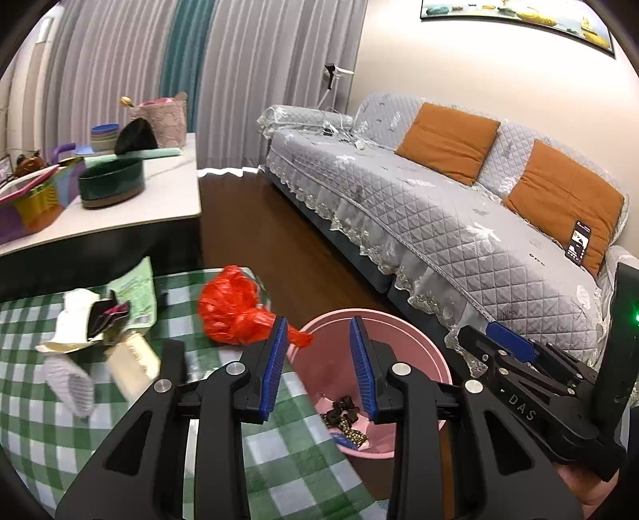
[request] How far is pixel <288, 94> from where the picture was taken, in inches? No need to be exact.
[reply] 71 inches.
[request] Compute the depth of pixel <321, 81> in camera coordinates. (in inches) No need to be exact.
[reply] 70 inches.
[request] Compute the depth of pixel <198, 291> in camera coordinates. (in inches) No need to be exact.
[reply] 13 inches.
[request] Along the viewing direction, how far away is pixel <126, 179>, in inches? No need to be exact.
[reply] 12 inches.
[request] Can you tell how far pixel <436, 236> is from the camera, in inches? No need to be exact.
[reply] 22 inches.
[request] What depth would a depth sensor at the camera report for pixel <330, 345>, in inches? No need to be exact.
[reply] 16 inches.
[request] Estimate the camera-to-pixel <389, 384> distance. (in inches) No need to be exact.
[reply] 3 inches.
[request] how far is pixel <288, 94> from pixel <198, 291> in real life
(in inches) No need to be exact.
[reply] 83 inches.
